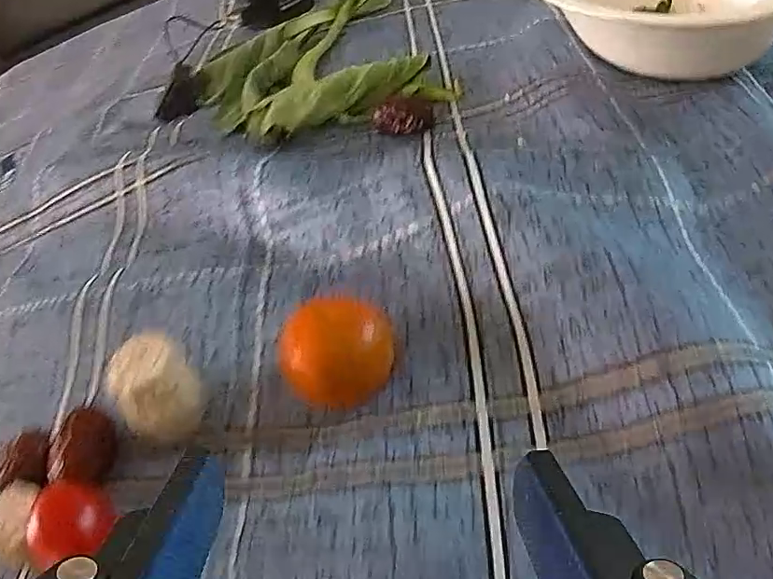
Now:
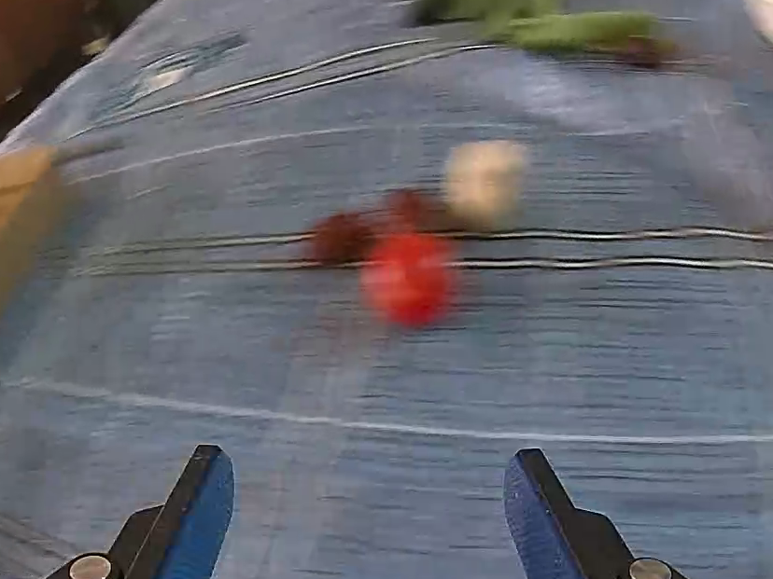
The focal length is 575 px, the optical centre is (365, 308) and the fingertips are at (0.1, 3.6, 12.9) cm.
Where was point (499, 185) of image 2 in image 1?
[155, 404]
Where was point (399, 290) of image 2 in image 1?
[51, 555]
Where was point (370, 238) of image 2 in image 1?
[46, 470]
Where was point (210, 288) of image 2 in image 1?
out of view
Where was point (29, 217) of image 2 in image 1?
out of view
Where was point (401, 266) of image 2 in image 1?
[49, 528]
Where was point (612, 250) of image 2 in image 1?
[305, 458]
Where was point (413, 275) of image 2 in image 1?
[58, 541]
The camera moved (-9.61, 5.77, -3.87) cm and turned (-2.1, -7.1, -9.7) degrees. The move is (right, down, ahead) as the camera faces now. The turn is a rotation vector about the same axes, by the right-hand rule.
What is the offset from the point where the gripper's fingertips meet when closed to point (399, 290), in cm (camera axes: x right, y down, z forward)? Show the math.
Match in image 1: (51, 555)
Lens distortion: too large to triangulate
Depth ≈ 19.2 cm
Right of the camera = (x − centre x) × depth / focal length = (399 − 365) × 19.2 / 575 = 1.1 cm
Down from the camera = (y − centre y) × depth / focal length = (290 − 308) × 19.2 / 575 = -0.6 cm
From the fingertips = (right, down, depth) − fingertips = (1.1, -0.6, 19.2) − (0.1, 3.6, 12.9) = (1.0, -4.2, 6.3) cm
Would closing now pinch that exact spot? no
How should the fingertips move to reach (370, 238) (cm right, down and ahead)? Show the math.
Match in image 1: (46, 470)
Lens distortion: too large to triangulate
Depth ≈ 22.3 cm
Right of the camera = (x − centre x) × depth / focal length = (370 − 365) × 22.3 / 575 = 0.2 cm
Down from the camera = (y − centre y) × depth / focal length = (238 − 308) × 22.3 / 575 = -2.7 cm
From the fingertips = (right, down, depth) − fingertips = (0.2, -2.7, 22.3) − (0.1, 3.6, 12.9) = (0.1, -6.3, 9.4) cm
Would closing now pinch that exact spot? no
